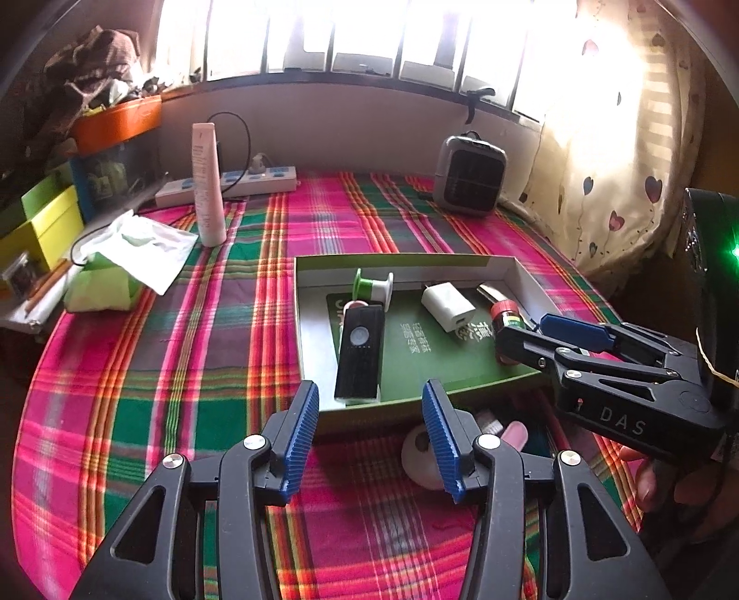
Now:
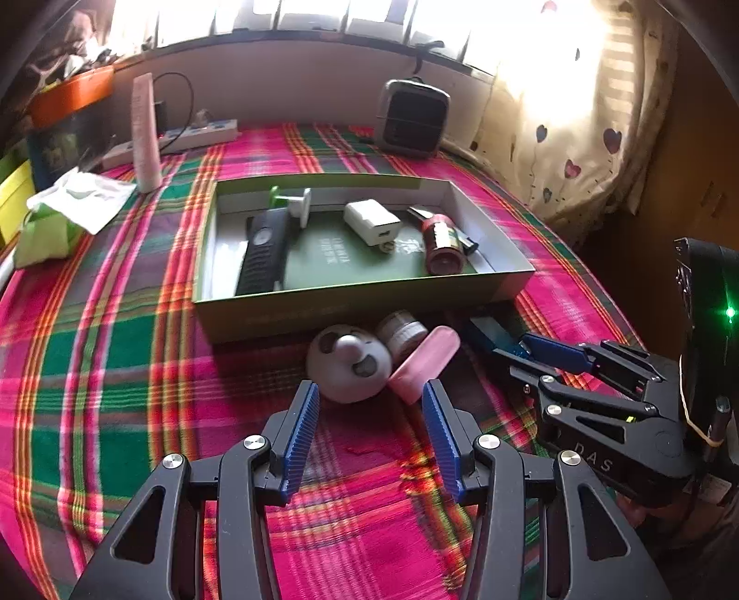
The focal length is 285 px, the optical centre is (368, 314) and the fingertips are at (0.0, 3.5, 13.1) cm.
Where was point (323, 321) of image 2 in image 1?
[416, 418]
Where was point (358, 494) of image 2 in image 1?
[440, 558]
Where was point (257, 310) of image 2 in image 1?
[364, 416]
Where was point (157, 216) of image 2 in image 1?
[228, 280]
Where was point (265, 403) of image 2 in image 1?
[365, 491]
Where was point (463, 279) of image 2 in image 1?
[534, 377]
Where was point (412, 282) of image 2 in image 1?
[495, 387]
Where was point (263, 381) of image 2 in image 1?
[362, 471]
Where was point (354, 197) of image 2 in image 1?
[430, 277]
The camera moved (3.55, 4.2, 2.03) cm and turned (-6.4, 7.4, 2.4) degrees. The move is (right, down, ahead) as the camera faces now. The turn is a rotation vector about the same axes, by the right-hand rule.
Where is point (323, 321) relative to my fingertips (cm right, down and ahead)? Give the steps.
Same point in image 1: (416, 418)
Lens distortion: too large to triangulate
Estimated depth ~ 16.0 cm
Right of the camera = (x - centre x) * depth / focal length = (323 - 368) * 16.0 / 285 = -2.5 cm
Down from the camera = (y - centre y) * depth / focal length = (321 - 314) * 16.0 / 285 = 0.4 cm
Offset = (right, down, depth) - fingertips = (-2.5, 0.4, 16.0) - (0.0, 3.5, 13.1) = (-2.5, -3.1, 2.9) cm
Would closing now pinch that exact spot? no
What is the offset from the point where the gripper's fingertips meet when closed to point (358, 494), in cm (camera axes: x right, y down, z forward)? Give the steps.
Same point in image 1: (440, 558)
Lens distortion: too large to triangulate
Estimated depth ~ 11.3 cm
Right of the camera ~ -0.5 cm
Down from the camera ~ 8.3 cm
Offset = (right, down, depth) - fingertips = (-0.5, 8.3, 11.3) - (0.0, 3.5, 13.1) = (-0.5, 4.8, -1.8) cm
Would closing now pinch that exact spot? no
